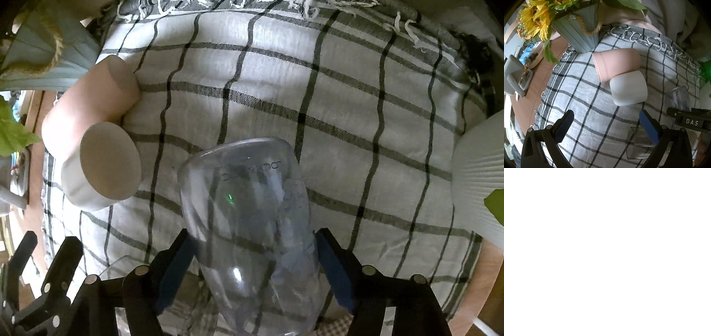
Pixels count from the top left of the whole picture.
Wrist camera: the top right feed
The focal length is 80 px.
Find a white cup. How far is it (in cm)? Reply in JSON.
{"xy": [628, 88], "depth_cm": 13.5}
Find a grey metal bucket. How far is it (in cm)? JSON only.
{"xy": [580, 35], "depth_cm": 17.1}
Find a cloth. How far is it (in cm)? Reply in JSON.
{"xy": [581, 90], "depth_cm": 20.6}
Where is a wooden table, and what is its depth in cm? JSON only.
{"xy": [541, 72], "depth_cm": 26.4}
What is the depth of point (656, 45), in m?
0.22
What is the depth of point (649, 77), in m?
0.20
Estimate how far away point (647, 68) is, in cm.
20.8
